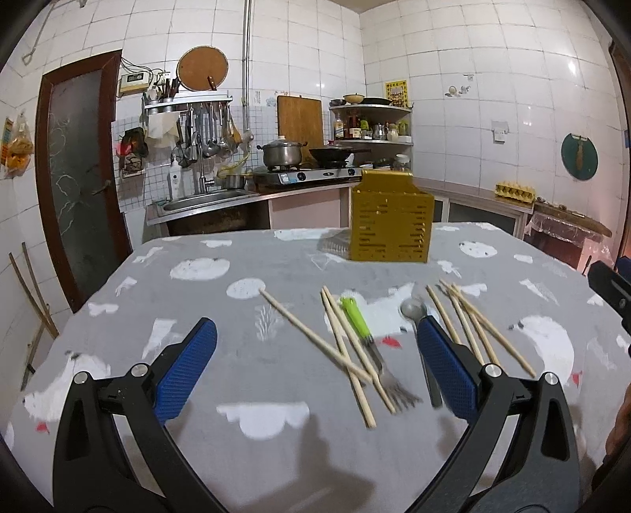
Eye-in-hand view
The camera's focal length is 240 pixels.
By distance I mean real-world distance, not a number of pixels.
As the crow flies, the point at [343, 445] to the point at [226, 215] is 118 cm.
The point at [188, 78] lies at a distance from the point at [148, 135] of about 51 cm.
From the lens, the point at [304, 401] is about 18 cm away.
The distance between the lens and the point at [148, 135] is 101 cm.
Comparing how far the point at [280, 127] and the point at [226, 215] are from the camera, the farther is the point at [280, 127].
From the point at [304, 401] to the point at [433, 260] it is 37 cm.
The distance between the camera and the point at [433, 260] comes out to 44 cm.
